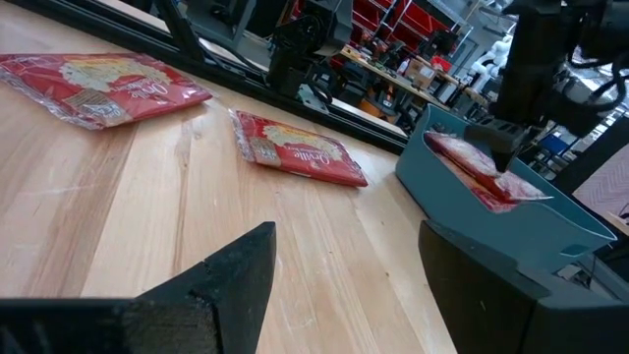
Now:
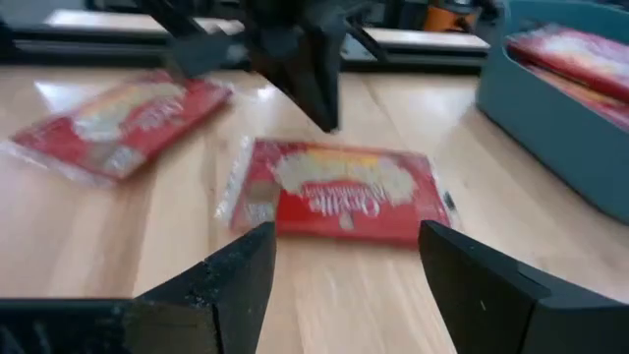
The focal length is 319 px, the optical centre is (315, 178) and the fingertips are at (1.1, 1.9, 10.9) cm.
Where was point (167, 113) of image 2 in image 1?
[153, 91]
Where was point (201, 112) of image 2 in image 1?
[183, 102]
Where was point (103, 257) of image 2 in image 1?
[77, 186]
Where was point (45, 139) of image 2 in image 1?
[30, 68]
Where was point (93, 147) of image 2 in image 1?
[80, 92]
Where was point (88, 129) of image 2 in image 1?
[77, 76]
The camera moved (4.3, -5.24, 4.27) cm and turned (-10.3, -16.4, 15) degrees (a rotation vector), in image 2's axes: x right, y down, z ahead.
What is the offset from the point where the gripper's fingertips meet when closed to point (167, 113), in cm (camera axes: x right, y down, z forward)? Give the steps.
In image 1: (153, 91)
Lens distortion: small
With the camera's turn undone = (153, 91) rotated by (10.3, 16.4, -15) degrees = (227, 71)
Parallax in x = 227 - 167 = 60 px
Pixels from centre = 227 - 315 = -88 px
Depth = (focal length * move right - pixels from centre * move ahead) / parallax = (319 * 4.3 - (-88) * 4.27) / 60 = (1371.7 - (-375.76)) / 60 = 1747.46 / 60 = 29.1 cm
Right of the camera ~ -13.7 cm
Down from the camera ~ -5.9 cm
From the fingertips = (right, down, depth) - fingertips = (-13.7, -5.9, 29.1) - (1.1, 1.9, 10.9) = (-14.8, -7.8, 18.2) cm
Between the fingers? no
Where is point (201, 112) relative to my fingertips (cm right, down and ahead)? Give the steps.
In image 1: (183, 102)
Lens distortion: small
With the camera's turn undone = (183, 102) rotated by (10.3, 16.4, -15) degrees = (255, 72)
Parallax in x = 255 - 201 = 54 px
Pixels from centre = 255 - 315 = -60 px
Depth = (focal length * move right - pixels from centre * move ahead) / parallax = (319 * 4.3 - (-60) * 4.27) / 54 = (1371.7 - (-256.2)) / 54 = 1627.9 / 54 = 30.1 cm
Right of the camera = (x - centre x) * depth / focal length = (201 - 315) * 30.1 / 319 = -10.8 cm
Down from the camera = (y - centre y) * depth / focal length = (112 - 178) * 30.1 / 319 = -6.2 cm
From the fingertips = (right, down, depth) - fingertips = (-10.8, -6.2, 30.1) - (1.1, 1.9, 10.9) = (-11.9, -8.1, 19.2) cm
Between the fingers? no
